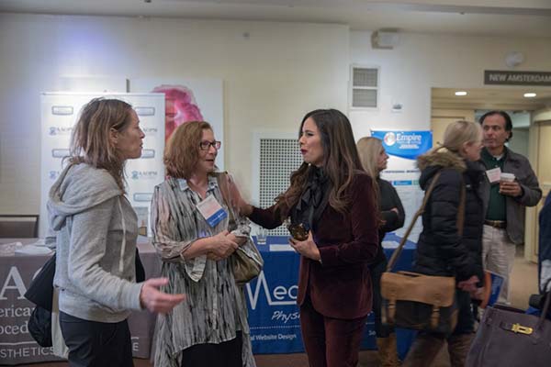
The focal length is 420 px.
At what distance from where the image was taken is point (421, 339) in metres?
2.08

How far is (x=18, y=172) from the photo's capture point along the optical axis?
4613 mm

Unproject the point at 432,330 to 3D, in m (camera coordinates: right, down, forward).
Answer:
(0.71, 0.67, 1.91)

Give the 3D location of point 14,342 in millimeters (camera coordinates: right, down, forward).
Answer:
(-1714, 1045, 2777)

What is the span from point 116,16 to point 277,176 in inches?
96.6

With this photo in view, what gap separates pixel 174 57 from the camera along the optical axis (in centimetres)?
462

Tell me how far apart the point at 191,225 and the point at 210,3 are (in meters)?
3.09

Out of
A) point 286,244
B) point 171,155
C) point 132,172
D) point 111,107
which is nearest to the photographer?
point 111,107

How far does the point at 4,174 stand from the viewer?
15.1ft

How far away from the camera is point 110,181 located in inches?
49.5

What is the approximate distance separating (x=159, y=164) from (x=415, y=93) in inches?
123

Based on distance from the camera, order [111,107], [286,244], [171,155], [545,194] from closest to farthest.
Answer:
[111,107] → [171,155] → [286,244] → [545,194]

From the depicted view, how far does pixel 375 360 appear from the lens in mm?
2891

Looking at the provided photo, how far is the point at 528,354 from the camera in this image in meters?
1.47

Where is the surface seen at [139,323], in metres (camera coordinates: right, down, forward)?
(-0.91, 0.94, 2.83)

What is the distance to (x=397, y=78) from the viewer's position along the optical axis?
5.07 m

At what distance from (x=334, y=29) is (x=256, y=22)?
0.87 metres

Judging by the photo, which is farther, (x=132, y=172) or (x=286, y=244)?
(x=132, y=172)

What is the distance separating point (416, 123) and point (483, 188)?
3192 millimetres

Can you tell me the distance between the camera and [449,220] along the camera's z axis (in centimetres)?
190

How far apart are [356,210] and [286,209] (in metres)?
0.37

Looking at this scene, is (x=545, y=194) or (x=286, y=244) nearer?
(x=286, y=244)

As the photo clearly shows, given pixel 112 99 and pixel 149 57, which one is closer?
pixel 112 99
